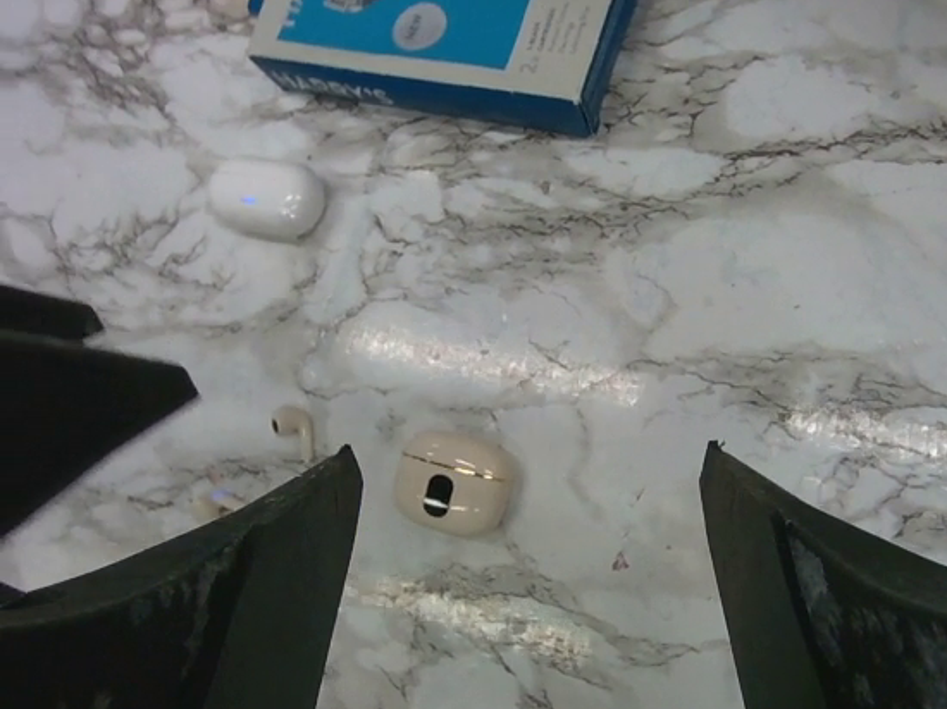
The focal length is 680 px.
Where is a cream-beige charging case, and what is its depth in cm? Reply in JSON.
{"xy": [453, 482], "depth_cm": 29.8}
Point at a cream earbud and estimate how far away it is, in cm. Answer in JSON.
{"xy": [288, 419], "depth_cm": 33.8}
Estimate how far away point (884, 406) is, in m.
0.283
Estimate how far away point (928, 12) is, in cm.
30.4
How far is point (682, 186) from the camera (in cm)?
31.9
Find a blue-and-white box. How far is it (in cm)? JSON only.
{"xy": [513, 45], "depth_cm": 31.8}
